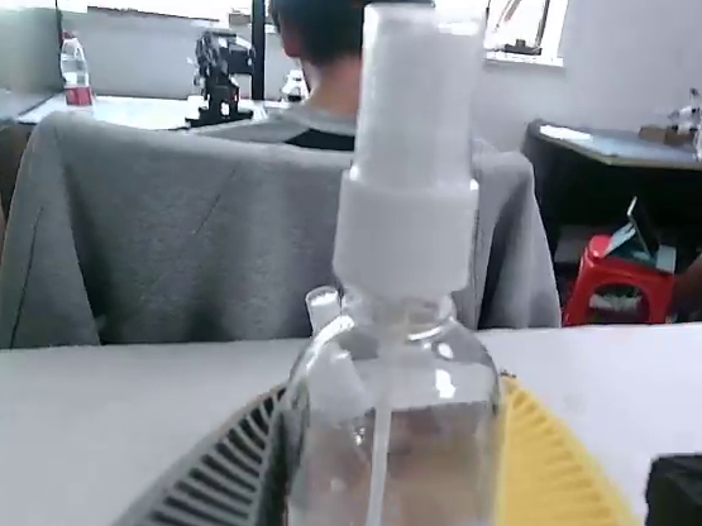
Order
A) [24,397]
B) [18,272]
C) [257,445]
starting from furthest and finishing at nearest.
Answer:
[18,272]
[24,397]
[257,445]

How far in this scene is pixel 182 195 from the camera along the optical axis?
0.529 metres

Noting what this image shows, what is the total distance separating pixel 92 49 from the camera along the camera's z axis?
230.9 cm

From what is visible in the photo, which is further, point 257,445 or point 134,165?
point 134,165

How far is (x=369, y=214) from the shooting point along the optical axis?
8.8 cm

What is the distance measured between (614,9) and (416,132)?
9.682ft

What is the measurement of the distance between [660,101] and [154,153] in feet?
9.259

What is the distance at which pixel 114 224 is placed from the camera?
1.797 ft

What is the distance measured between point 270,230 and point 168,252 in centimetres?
10.1

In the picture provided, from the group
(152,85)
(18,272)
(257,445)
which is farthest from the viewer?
(152,85)

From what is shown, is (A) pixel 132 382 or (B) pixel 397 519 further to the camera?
(A) pixel 132 382

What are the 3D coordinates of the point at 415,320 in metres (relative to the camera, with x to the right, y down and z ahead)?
(0.011, 0.010, 0.095)

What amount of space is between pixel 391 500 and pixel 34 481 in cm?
36.6

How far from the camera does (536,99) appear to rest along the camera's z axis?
2645mm

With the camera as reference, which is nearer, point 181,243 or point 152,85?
point 181,243

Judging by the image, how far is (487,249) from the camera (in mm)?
577

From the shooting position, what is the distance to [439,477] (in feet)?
0.319

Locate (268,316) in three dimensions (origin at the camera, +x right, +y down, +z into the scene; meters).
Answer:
(-0.082, 0.054, 0.572)

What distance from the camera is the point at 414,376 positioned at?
95 millimetres

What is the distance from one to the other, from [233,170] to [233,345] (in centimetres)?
16.3

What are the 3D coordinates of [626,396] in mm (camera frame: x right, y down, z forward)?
(241, 117, 490)

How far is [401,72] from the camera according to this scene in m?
0.081

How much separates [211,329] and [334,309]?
0.311 metres
